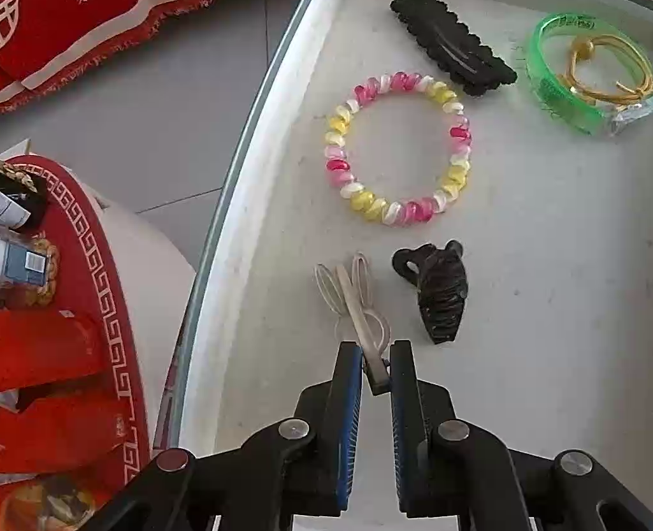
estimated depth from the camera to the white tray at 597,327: 130 mm
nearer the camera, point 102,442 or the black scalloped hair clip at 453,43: the black scalloped hair clip at 453,43
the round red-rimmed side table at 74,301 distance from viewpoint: 414 mm
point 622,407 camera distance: 121 mm
